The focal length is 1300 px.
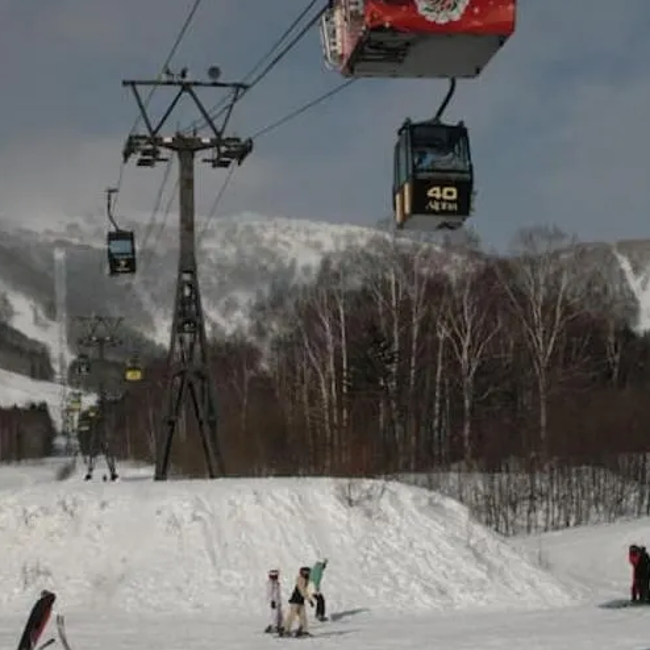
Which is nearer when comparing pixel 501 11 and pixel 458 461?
pixel 501 11

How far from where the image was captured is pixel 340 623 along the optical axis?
27.4 meters

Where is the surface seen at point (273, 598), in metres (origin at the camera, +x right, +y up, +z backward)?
(-1.01, -5.28, -25.27)

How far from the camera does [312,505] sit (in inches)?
1295

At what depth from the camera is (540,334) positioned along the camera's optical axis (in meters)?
58.3

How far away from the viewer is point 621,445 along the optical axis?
58.6 meters

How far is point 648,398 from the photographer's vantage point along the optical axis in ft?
209

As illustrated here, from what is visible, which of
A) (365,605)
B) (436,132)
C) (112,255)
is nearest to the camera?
(436,132)

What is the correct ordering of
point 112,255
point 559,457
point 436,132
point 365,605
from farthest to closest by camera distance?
point 559,457 → point 112,255 → point 365,605 → point 436,132

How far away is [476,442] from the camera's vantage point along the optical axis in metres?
59.3

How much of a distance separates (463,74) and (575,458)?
1834 inches

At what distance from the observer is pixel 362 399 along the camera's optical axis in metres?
60.3

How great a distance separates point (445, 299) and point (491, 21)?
170 feet

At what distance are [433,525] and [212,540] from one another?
18.4ft

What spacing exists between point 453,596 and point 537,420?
102 ft

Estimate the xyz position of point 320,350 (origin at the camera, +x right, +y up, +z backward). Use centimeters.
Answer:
(-24, -130, -6627)

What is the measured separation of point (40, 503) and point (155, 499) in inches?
115

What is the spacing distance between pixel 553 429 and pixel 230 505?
2866cm

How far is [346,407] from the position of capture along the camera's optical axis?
58.9 m

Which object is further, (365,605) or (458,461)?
(458,461)

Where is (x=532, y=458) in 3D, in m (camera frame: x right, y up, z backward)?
(8.88, -5.72, -56.03)

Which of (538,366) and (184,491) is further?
(538,366)

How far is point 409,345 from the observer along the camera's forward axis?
212 feet
